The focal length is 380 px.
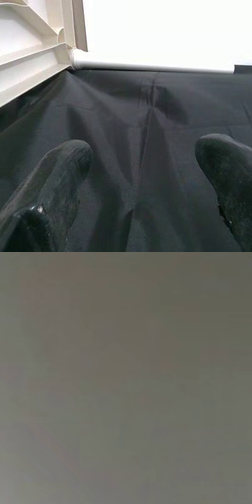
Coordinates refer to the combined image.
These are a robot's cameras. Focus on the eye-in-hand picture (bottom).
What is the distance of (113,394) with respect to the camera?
1.26 inches

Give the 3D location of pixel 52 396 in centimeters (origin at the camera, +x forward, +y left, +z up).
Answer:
(3.2, 0.6, -0.2)

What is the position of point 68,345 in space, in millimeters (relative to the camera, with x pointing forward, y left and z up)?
(31, 5, 3)

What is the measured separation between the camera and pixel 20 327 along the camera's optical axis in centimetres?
3.0

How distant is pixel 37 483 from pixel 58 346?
0.045 feet

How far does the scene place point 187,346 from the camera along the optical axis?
0.100 ft

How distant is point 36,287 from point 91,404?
0.010 m

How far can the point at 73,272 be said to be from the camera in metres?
0.029

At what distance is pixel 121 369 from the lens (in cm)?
3.1

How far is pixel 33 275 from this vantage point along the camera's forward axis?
2.9 centimetres

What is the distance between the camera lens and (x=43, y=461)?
3.4 cm

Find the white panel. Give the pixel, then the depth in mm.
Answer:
(154, 399), 32 mm

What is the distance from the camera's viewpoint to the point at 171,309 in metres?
0.030
